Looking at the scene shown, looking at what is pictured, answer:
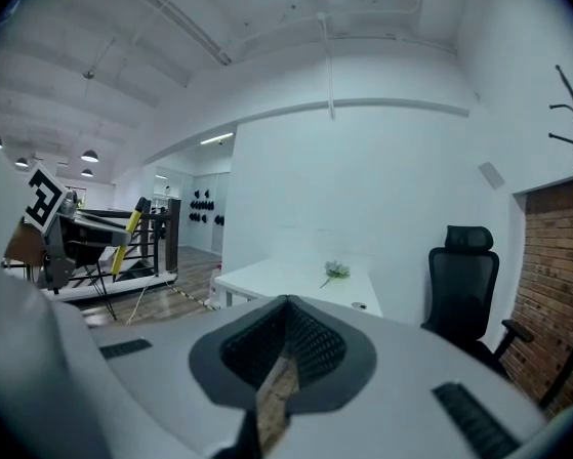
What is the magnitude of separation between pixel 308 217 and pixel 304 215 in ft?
0.103

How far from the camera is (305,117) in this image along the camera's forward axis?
125.0 centimetres

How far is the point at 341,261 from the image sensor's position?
3.729 ft

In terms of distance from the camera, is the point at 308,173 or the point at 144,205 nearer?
the point at 308,173

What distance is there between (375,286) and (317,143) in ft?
4.095

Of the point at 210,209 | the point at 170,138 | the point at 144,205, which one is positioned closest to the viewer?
the point at 170,138

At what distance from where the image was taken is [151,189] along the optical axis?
384.6cm

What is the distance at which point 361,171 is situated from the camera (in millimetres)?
1081

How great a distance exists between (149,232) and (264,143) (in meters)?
2.484

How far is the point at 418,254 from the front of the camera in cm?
92.2

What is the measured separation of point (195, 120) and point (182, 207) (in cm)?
386.8

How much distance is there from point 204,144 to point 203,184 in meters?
1.341

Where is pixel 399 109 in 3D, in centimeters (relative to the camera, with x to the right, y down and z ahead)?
(97.4, -101.8, 92.8)

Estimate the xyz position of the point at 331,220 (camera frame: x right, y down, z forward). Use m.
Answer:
(0.349, -0.066, 1.170)

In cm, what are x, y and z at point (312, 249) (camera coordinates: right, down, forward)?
(20.4, 16.1, 122.5)

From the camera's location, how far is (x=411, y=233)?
94.5 centimetres

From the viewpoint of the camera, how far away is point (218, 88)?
168.9 cm

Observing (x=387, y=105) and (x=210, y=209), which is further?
(x=210, y=209)

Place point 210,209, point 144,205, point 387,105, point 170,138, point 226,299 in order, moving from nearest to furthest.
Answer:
point 226,299 < point 387,105 < point 170,138 < point 144,205 < point 210,209

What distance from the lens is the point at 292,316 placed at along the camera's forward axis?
10.0 centimetres

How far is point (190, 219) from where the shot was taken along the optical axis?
5036 millimetres

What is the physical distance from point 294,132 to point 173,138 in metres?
2.284
